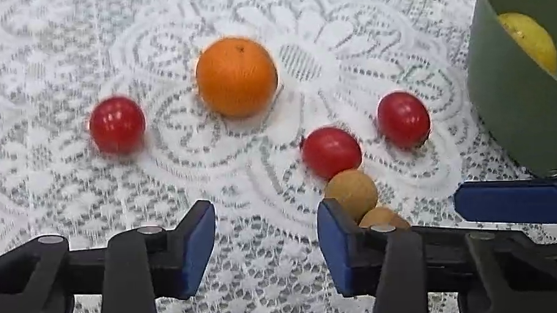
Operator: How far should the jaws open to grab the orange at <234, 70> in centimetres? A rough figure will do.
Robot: about 5 cm
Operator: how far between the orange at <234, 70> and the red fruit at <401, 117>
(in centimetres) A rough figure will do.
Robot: about 10 cm
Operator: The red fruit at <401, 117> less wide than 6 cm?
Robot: yes
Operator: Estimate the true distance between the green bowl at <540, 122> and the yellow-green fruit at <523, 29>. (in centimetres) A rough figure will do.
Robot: about 9 cm
